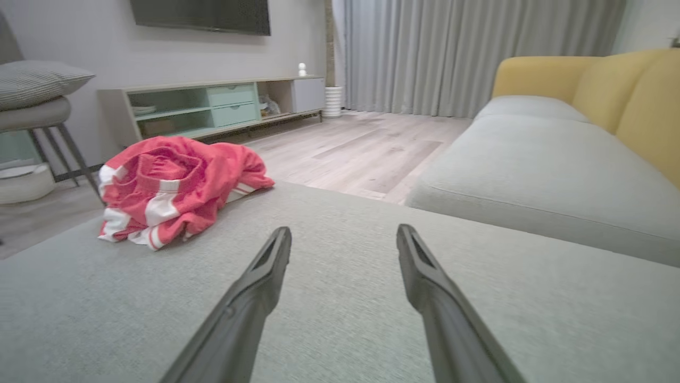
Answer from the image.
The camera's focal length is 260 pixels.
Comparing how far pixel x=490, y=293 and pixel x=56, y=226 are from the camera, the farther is pixel x=56, y=226.
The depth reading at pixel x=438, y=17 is 3195 mm.
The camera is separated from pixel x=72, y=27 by 1531 mm.
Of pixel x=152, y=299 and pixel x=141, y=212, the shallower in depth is pixel x=152, y=299.
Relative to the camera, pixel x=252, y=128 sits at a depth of 2920 mm.
